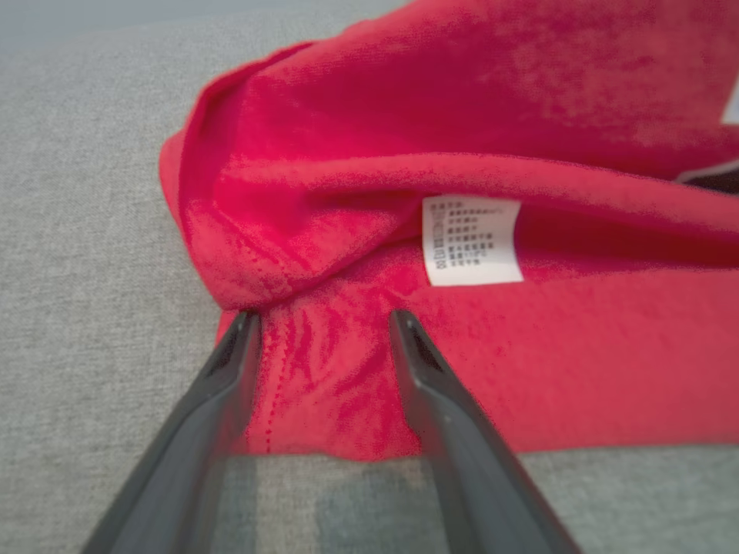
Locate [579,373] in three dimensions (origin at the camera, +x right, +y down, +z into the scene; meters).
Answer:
(0.053, 0.025, 0.099)

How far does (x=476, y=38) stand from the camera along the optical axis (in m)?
0.09

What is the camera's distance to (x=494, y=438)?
70 millimetres

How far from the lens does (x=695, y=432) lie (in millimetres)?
92

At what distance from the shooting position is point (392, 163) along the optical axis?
9.9cm

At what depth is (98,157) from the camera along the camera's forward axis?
145 mm

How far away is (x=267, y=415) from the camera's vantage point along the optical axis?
0.09 m

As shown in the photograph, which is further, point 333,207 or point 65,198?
point 65,198

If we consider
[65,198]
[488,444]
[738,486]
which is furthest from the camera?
[65,198]

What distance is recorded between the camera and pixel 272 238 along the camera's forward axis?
0.10 meters

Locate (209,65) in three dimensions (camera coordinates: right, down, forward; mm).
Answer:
(-81, -108, 188)

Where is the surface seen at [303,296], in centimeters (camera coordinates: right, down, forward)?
(-1.9, 0.6, 10.8)

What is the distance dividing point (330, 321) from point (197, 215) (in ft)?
0.15

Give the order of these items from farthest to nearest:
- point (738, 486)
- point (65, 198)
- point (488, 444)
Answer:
point (65, 198) → point (738, 486) → point (488, 444)

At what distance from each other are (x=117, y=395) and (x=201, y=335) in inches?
1.05

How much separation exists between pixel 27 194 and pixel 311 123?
12.3 cm

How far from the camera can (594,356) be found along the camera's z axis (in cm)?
10.1

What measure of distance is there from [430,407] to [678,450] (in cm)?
6.6

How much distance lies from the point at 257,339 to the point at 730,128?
0.399 feet

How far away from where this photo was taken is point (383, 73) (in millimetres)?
91

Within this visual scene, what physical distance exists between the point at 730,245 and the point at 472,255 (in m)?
0.07

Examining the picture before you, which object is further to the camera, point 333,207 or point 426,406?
point 333,207

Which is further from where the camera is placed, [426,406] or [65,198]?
[65,198]
